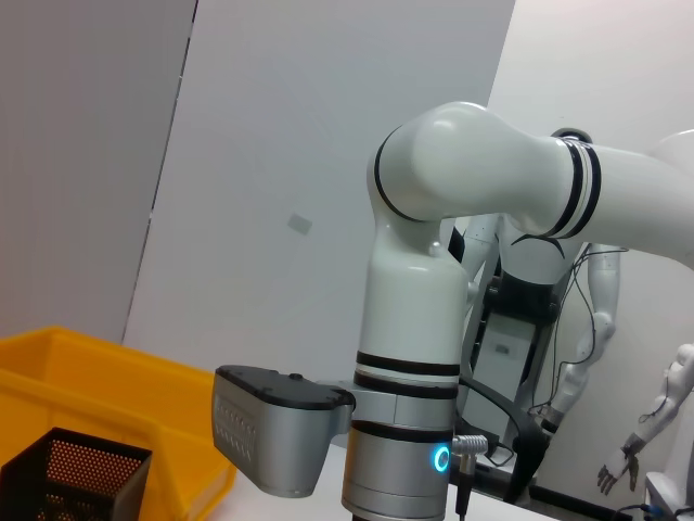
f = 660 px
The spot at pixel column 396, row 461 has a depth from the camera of 0.413 m.
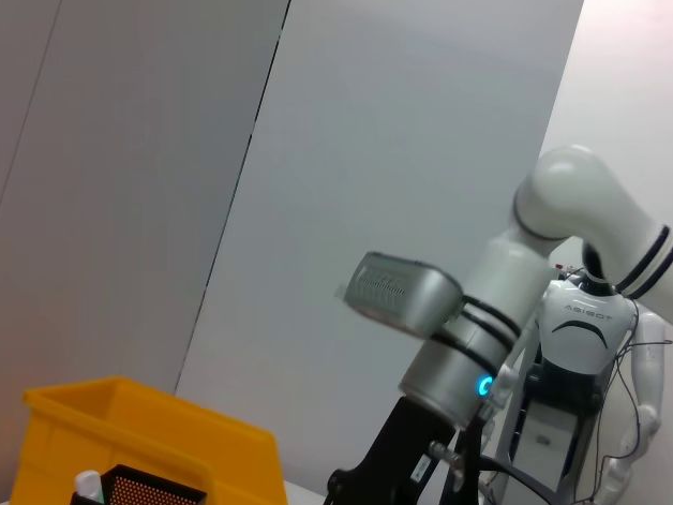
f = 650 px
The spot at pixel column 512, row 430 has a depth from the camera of 2.461 m.
